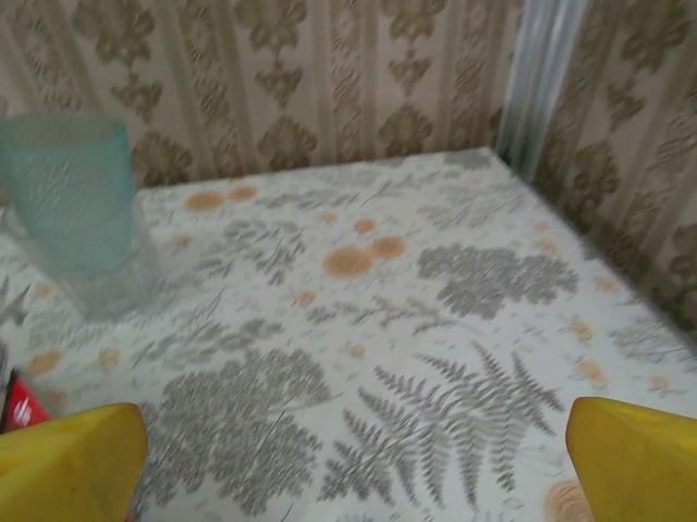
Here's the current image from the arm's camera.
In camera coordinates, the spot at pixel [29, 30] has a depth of 37 cm.
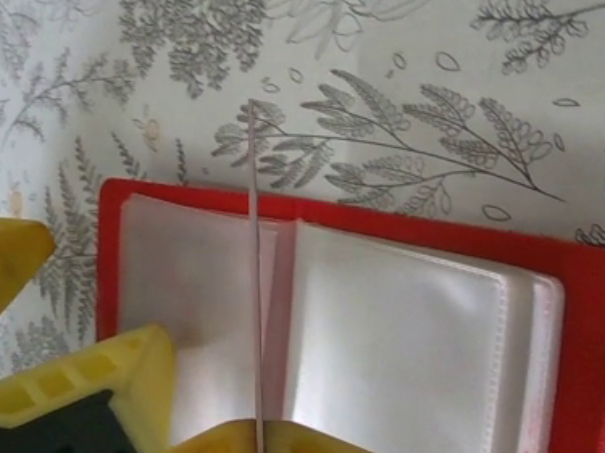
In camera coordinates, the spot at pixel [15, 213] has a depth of 31 cm.
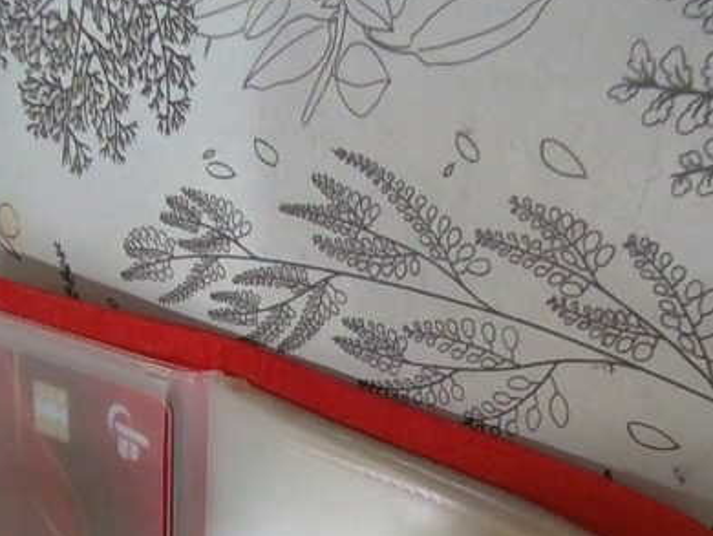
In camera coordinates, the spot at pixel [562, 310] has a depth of 9 cm.
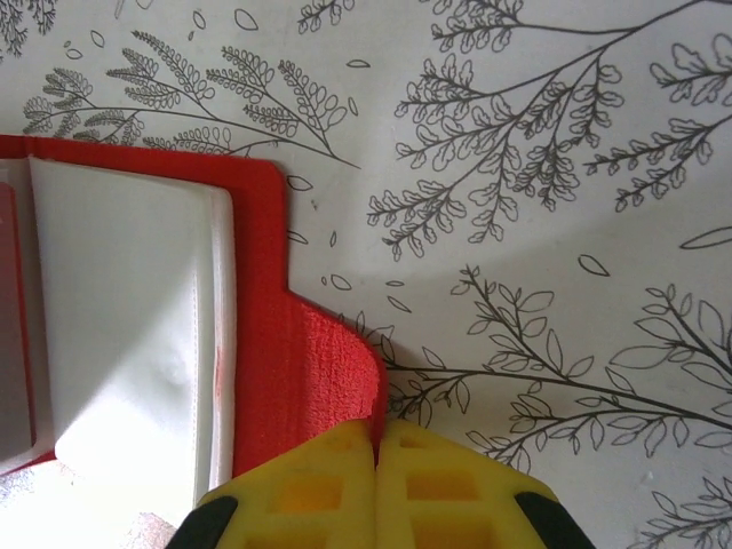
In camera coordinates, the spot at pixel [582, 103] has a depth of 7 cm.
